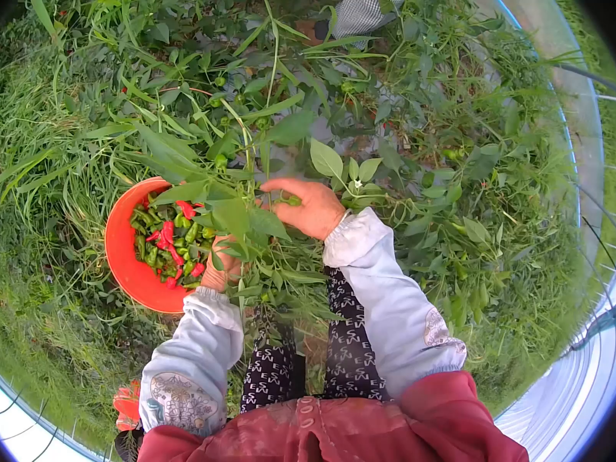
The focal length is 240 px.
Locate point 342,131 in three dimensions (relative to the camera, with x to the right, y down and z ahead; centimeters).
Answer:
(8.6, -24.1, 53.4)

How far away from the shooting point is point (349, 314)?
0.434 meters

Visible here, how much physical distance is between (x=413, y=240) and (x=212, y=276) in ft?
1.187

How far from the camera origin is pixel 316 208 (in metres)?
0.305

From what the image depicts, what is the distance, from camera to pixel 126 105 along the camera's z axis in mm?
323

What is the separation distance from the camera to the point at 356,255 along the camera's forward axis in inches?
11.26

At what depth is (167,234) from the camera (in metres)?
0.486

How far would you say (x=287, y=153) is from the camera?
691mm

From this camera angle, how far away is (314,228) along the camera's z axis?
1.010 feet

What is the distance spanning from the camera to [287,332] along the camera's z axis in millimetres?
551

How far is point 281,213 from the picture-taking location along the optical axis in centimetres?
31.5

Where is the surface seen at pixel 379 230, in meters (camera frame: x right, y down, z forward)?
(0.091, 0.000, 0.292)

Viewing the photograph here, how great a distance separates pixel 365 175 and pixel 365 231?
11.4 centimetres

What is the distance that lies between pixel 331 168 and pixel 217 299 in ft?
0.854

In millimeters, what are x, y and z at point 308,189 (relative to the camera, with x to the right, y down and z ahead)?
(1, -54, 305)
